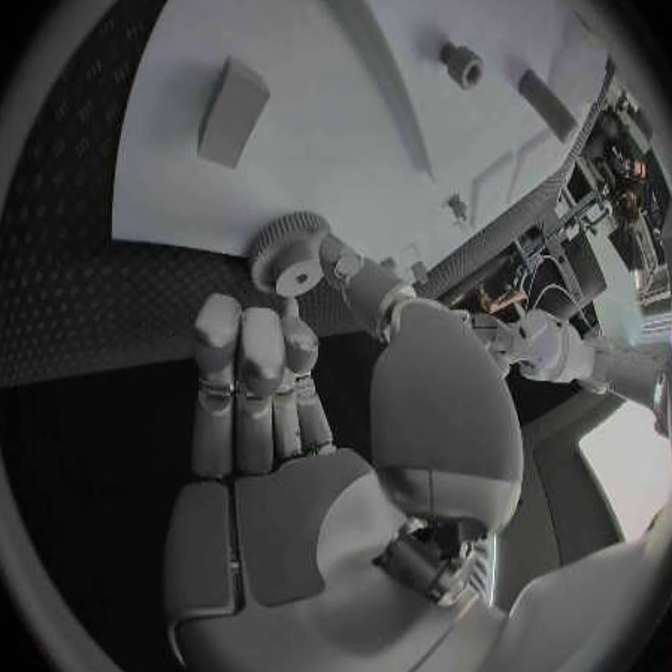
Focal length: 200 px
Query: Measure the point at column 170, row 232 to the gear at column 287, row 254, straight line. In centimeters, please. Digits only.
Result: 6.8
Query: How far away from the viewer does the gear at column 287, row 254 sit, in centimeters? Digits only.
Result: 11.7
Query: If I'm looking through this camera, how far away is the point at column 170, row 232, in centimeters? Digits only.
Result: 7.7
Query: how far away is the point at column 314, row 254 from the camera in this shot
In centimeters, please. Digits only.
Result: 12.0
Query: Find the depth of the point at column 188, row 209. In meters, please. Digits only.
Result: 0.074
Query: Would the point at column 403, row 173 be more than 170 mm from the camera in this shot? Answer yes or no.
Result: No
